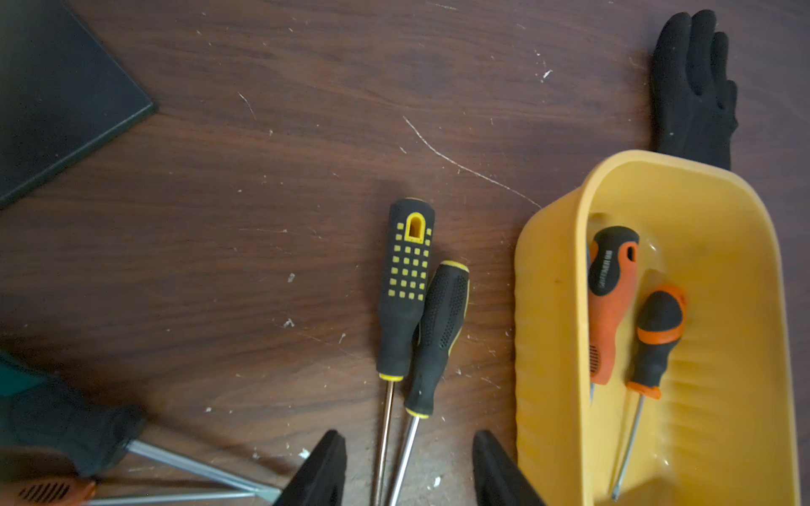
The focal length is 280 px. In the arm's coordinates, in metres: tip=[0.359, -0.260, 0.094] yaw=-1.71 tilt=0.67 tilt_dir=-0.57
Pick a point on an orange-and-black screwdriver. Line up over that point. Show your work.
Orange-and-black screwdriver: at (614, 246)
Going straight down, the gripper lands at: (365, 382)
Offset right in the image: about 0.160 m
Offset up in the image: about 0.078 m
Image right, in the arm's axes = (cos(yaw), sin(yaw)) = (cos(-1.71), sin(-1.71)) = (-0.139, -0.990)
Image up, in the arm's axes = (-sin(yaw), cos(yaw)) = (0.990, -0.139)
Move = offset right * image right + offset up * image up = 0.160 * (-0.139, -0.990) + 0.078 * (0.990, -0.139) = (0.055, -0.169) m
Goal = tip + move = (0.359, -0.260) + (0.055, -0.169) = (0.414, -0.429) m
Distance to move = sqrt(0.055^2 + (-0.169)^2) = 0.178 m
Lined up already (within 0.02 m)? 0.178 >= 0.02, so no
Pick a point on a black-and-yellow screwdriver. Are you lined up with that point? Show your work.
Black-and-yellow screwdriver: at (411, 216)
Going straight down, the gripper lands at: (365, 382)
Offset right in the image: about 0.017 m
Offset up in the image: about 0.084 m
Image right, in the arm's axes = (cos(yaw), sin(yaw)) = (cos(-1.71), sin(-1.71)) = (-0.139, -0.990)
Image up, in the arm's axes = (-sin(yaw), cos(yaw)) = (0.990, -0.139)
Move = offset right * image right + offset up * image up = 0.017 * (-0.139, -0.990) + 0.084 * (0.990, -0.139) = (0.081, -0.029) m
Goal = tip + move = (0.359, -0.260) + (0.081, -0.029) = (0.440, -0.289) m
Distance to move = sqrt(0.081^2 + (-0.029)^2) = 0.086 m
Lined up (within 0.02 m)? 0.086 >= 0.02, so no
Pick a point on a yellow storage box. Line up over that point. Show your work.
Yellow storage box: at (715, 440)
Going straight down, the gripper lands at: (365, 382)
Offset right in the image: about 0.243 m
Offset up in the image: about -0.046 m
Image right, in the arm's axes = (cos(yaw), sin(yaw)) = (cos(-1.71), sin(-1.71)) = (-0.139, -0.990)
Image up, in the arm's axes = (-sin(yaw), cos(yaw)) = (0.990, -0.139)
Move = offset right * image right + offset up * image up = 0.243 * (-0.139, -0.990) + (-0.046) * (0.990, -0.139) = (-0.079, -0.234) m
Goal = tip + move = (0.359, -0.260) + (-0.079, -0.234) = (0.280, -0.494) m
Distance to move = sqrt((-0.079)^2 + (-0.234)^2) = 0.247 m
Lined up already (within 0.02 m)? 0.247 >= 0.02, so no
